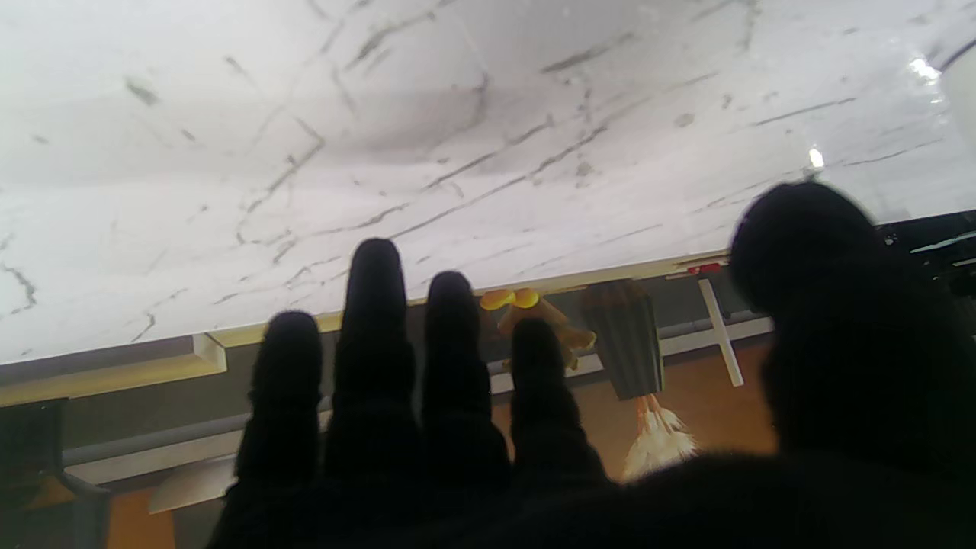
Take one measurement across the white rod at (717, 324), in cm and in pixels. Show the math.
Actual span ≈ 18.9 cm
Opposite edges: (702, 278), (738, 386)
Span in pixels = sqrt((738 - 702)^2 + (386 - 278)^2) = 114 px
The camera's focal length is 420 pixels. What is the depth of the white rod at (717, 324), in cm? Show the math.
Depth = focal length * actual span / span in pixels = 420 * 18.9 / 114 = 69.6 cm
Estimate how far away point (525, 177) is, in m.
0.179
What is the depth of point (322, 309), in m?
0.342
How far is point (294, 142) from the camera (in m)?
0.129
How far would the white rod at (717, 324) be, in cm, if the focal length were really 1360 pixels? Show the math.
Depth = focal length * actual span / span in pixels = 1360 * 18.9 / 114 = 225.5 cm
